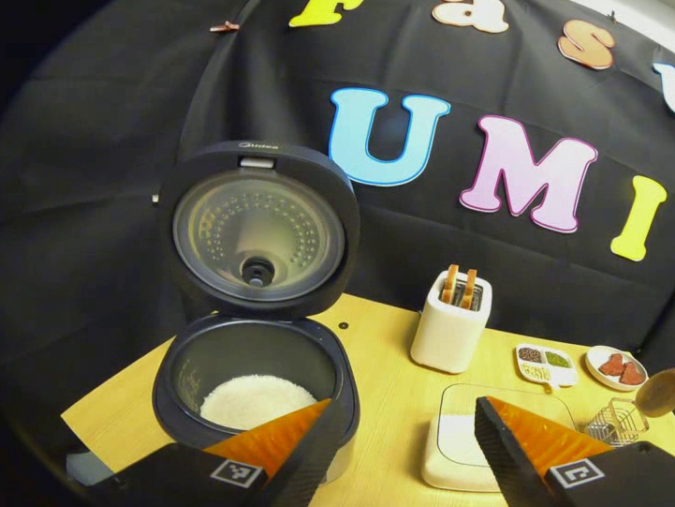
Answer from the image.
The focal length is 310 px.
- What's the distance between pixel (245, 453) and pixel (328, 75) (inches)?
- 37.1in
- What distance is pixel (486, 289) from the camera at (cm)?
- 57.0cm
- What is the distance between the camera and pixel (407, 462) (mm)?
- 312mm
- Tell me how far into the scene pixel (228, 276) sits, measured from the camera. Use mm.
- 371mm
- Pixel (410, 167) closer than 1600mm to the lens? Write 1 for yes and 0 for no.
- 1
